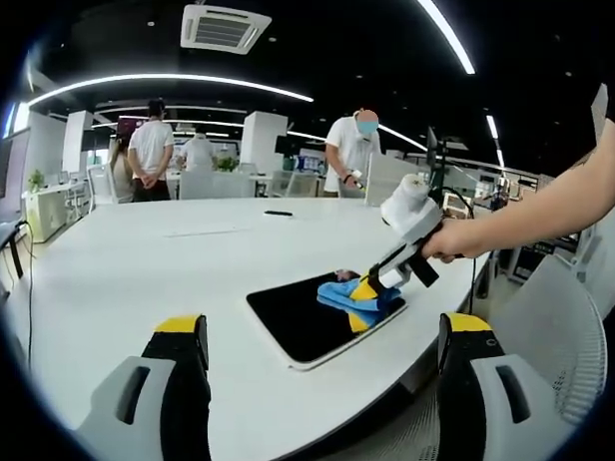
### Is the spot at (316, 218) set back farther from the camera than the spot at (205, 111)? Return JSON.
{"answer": false}

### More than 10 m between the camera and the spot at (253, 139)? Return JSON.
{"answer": false}

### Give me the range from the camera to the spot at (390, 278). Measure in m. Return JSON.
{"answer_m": 0.26}

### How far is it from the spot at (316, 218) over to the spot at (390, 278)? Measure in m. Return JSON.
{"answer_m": 0.67}

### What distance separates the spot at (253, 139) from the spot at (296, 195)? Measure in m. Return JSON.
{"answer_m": 4.12}

